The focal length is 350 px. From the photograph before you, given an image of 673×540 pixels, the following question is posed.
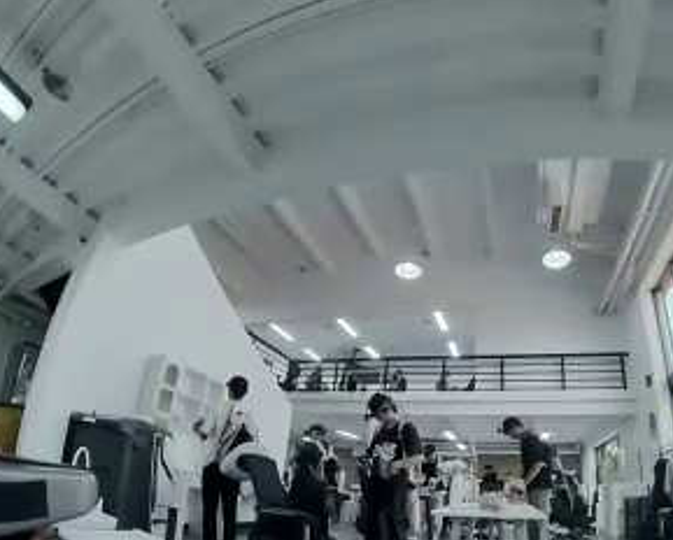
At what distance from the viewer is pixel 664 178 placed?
11.502ft

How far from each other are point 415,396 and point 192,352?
4218mm

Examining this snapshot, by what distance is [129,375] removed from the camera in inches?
140.32

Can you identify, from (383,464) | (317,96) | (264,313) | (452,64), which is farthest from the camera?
(264,313)

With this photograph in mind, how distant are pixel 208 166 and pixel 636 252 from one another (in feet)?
20.018

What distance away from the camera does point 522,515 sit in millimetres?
1240

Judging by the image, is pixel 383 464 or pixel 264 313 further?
pixel 264 313

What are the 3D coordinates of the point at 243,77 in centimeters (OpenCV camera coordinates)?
(-51.2, -100.9, 189.7)

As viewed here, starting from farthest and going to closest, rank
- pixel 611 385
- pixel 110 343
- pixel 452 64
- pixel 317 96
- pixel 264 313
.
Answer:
pixel 264 313 → pixel 611 385 → pixel 110 343 → pixel 317 96 → pixel 452 64

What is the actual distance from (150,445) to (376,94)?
2.639 meters

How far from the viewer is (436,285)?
23.137 feet

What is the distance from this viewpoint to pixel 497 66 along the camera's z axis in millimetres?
1533

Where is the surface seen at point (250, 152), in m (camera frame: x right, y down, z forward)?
(-0.504, -0.681, 2.148)

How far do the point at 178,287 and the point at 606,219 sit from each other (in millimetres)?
6460

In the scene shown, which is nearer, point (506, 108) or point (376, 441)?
point (506, 108)

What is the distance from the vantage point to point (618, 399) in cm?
473.8

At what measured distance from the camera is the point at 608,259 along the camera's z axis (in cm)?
562.4

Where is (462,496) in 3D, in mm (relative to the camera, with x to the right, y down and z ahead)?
(704, 1344, 1708)

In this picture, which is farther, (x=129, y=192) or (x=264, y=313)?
(x=264, y=313)

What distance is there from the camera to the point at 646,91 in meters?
1.297

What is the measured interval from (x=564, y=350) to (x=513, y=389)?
1.280 metres

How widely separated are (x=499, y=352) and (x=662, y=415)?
3210mm

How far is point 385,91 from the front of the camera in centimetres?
181.0
